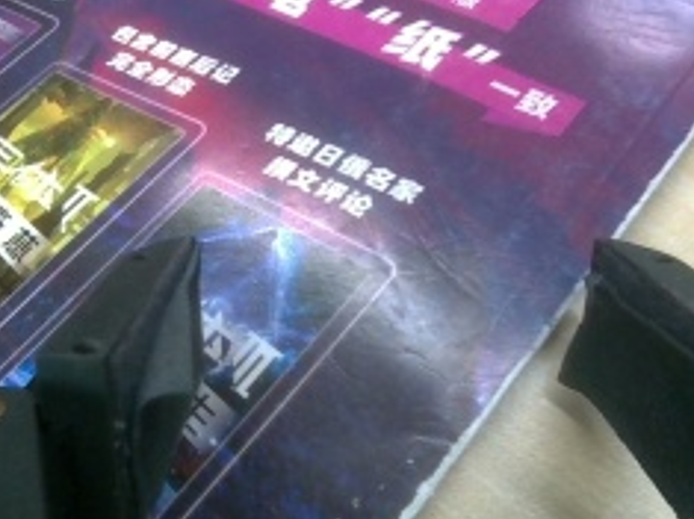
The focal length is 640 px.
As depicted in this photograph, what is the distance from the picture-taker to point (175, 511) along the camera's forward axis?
105mm

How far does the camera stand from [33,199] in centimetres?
12.9

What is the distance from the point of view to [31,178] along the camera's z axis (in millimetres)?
131

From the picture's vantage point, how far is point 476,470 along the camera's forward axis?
0.355 feet

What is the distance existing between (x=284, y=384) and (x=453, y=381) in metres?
0.03

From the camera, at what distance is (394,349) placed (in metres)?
0.12

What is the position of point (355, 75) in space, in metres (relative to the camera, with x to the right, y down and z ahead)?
(0.002, -0.040, 0.137)

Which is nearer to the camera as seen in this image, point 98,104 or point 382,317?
point 382,317

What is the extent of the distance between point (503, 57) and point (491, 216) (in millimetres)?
38

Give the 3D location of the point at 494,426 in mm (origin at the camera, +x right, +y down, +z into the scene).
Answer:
(25, 28, 111)

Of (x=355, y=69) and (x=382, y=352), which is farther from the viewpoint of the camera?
(x=355, y=69)

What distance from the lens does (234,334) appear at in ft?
0.38

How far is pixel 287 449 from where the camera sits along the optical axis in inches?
4.26

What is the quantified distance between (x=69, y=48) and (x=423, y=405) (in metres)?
0.11

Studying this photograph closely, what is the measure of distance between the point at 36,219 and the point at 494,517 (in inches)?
4.02

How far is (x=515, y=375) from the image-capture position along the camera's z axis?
0.368 ft

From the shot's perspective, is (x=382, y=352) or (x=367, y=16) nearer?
(x=382, y=352)

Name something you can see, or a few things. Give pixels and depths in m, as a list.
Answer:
- magazine (329, 104): 0.134 m
